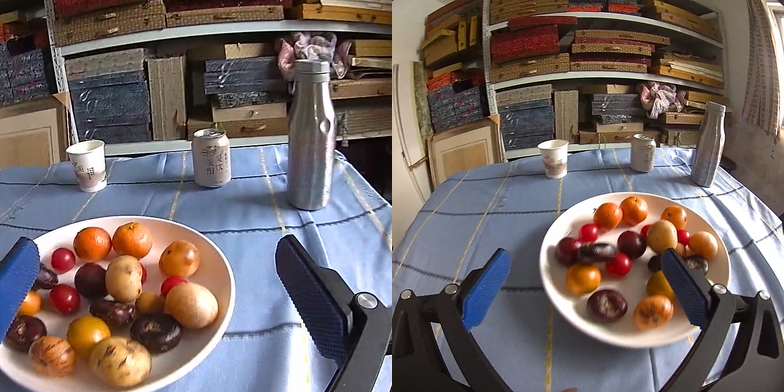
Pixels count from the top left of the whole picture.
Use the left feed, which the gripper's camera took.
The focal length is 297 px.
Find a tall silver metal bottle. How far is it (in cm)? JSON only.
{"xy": [311, 136], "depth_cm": 36.0}
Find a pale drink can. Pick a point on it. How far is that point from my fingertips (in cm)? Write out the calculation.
Where the fingertips would meet: pixel (161, 237), depth ≈ 12.9 cm
Pale drink can: pixel (211, 157), depth ≈ 47.6 cm
Ahead = object depth − fingertip depth = 47.6 − 12.9 = 34.7 cm
Right of the fingertips ≈ 8.4 cm
Down from the fingertips ≈ -3.3 cm
Straight-line distance = √(ahead² + right² + down²) = √(34.7² + 8.4² + (-3.3)²) = 35.9 cm
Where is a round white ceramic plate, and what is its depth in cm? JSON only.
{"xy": [205, 338], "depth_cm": 20.0}
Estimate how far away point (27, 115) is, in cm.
136.7
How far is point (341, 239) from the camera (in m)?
0.310
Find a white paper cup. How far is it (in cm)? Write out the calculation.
Pixel: (88, 165)
Edge pixels: (82, 141), (100, 189)
Span in pixels = √((100 − 82)² + (189 − 141)²) = 51 px
Physical span ≈ 9.7 cm
Depth = focal length × physical span / span in pixels = 297 × 9.7 / 51 = 56.5 cm
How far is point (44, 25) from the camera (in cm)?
155.9
